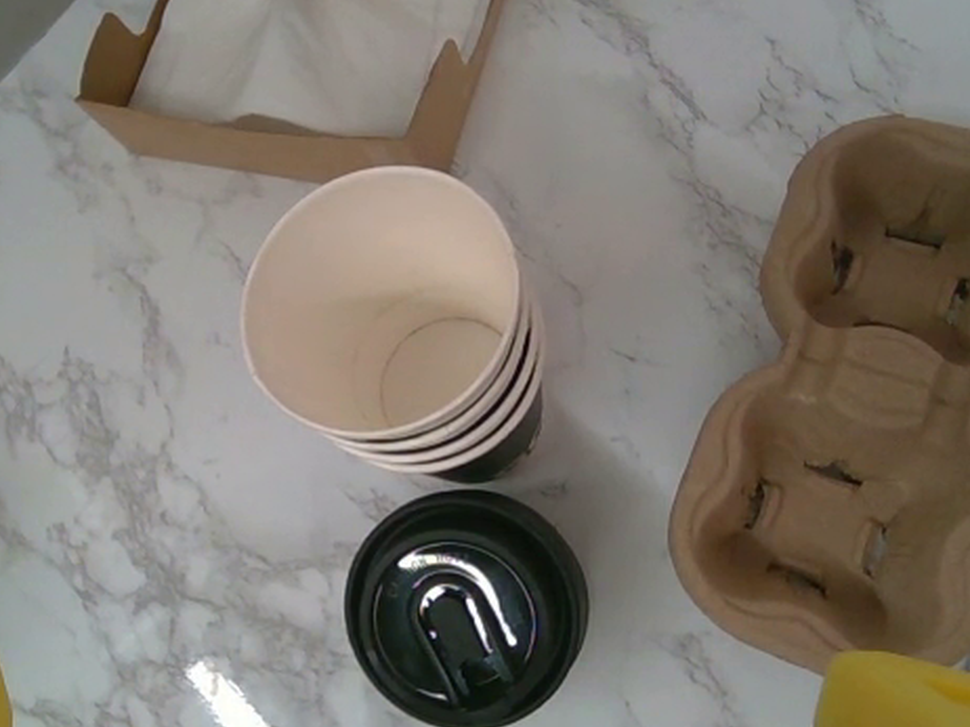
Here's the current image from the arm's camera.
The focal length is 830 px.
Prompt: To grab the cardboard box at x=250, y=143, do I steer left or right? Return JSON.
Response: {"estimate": "left"}

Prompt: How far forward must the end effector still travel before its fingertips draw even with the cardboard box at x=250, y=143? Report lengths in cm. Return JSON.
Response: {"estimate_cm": 37.2}

